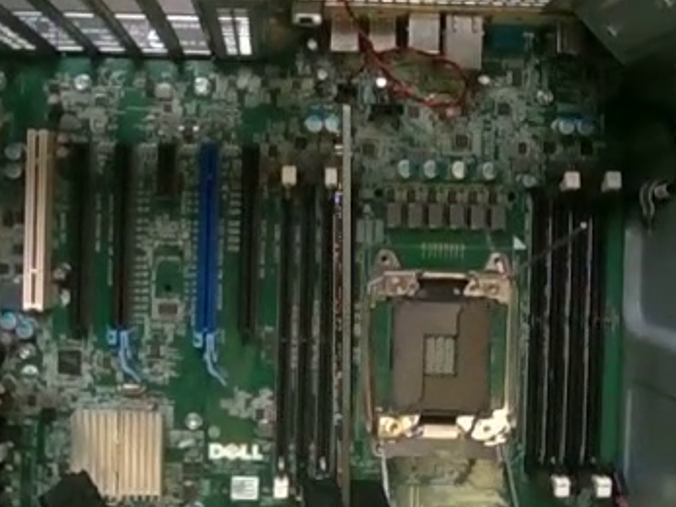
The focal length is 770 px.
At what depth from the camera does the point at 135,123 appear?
0.369m

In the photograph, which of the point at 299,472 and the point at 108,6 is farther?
the point at 299,472

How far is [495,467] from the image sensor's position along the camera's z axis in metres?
0.394

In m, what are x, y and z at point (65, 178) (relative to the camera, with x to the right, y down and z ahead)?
(-0.134, -0.037, 0.366)

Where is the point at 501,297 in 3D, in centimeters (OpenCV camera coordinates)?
(8.0, 2.1, 38.8)

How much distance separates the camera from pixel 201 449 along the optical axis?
1.248 feet

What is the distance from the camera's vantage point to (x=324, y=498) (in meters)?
0.131

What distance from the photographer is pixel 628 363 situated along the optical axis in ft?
1.286

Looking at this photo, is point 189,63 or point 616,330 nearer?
point 189,63

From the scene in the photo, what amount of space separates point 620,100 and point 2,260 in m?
0.317

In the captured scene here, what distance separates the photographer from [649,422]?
0.373 meters

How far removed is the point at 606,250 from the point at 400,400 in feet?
0.418

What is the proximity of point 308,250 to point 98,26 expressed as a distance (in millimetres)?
144

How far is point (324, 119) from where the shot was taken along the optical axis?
37.7 cm

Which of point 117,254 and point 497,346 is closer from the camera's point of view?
point 117,254

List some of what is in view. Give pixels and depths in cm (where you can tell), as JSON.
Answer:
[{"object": "CPU socket", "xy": [441, 363], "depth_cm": 38.8}, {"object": "ram", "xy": [345, 285]}]

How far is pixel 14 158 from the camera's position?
35.7 cm

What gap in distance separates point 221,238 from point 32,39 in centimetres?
12.7
